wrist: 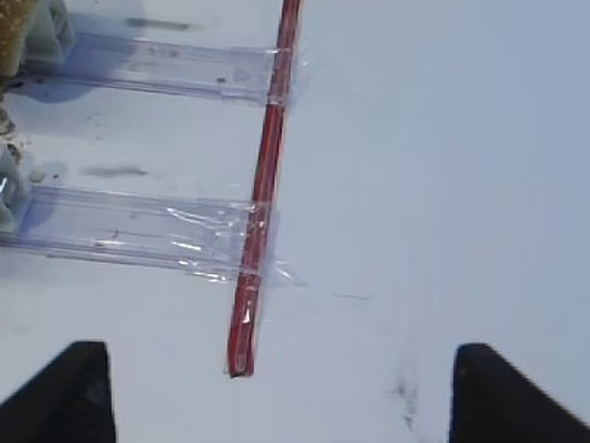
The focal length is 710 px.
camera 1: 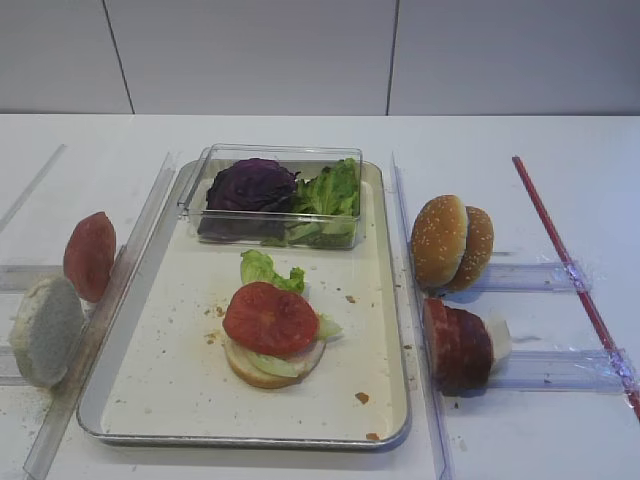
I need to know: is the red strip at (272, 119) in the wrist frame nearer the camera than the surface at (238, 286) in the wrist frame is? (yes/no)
no
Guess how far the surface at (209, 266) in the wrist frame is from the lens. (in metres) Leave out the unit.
0.326
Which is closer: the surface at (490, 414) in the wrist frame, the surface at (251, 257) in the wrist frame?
surface at (490, 414) in the wrist frame
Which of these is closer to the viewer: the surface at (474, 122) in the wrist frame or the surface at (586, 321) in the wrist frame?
surface at (586, 321) in the wrist frame
